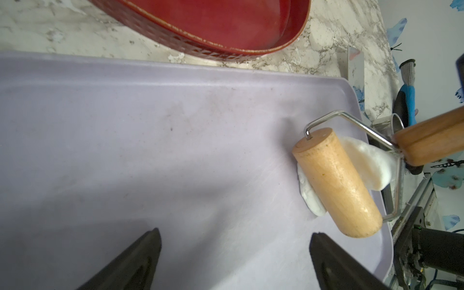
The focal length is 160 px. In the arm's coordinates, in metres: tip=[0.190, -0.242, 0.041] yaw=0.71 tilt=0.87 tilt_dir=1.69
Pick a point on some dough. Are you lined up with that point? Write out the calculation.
Dough: at (369, 161)
Going straight down, the gripper lands at: (212, 229)
Error right in the image: about 0.125 m
Error up in the image: about 0.048 m
Image right, in the arm's axes = (cos(yaw), sin(yaw)) = (cos(0.71), sin(0.71)) = (0.758, 0.652)
Image up, in the arm's axes = (-sin(yaw), cos(yaw)) = (-0.652, 0.758)
Move = error right * image right + error up * image up = 0.125 * (0.758, 0.652) + 0.048 * (-0.652, 0.758) = (0.063, 0.118) m
Target = tip + move = (0.190, -0.242) + (0.063, 0.118) = (0.253, -0.124) m
Distance to move = sqrt(0.063^2 + 0.118^2) = 0.134 m
Lined up (within 0.02 m)? 0.134 >= 0.02, so no
